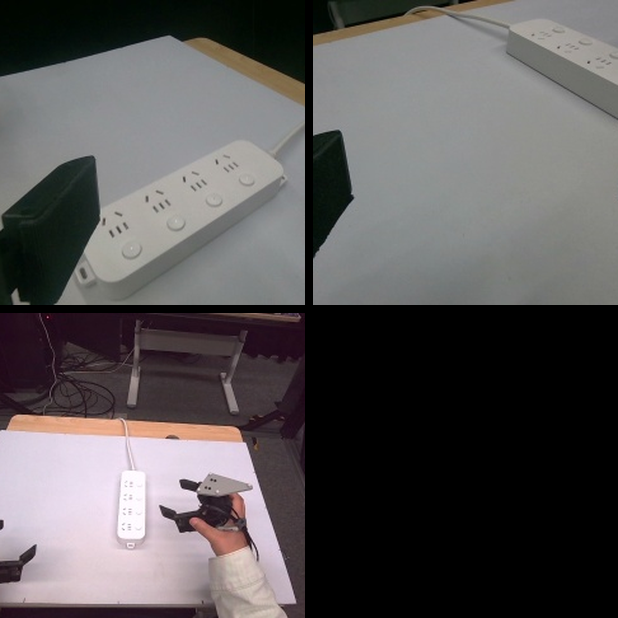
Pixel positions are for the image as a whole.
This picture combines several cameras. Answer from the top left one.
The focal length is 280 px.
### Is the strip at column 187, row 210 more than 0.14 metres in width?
No

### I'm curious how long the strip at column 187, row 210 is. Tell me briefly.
0.216 metres end to end.

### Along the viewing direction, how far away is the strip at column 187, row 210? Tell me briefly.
About 0.242 metres from the camera.

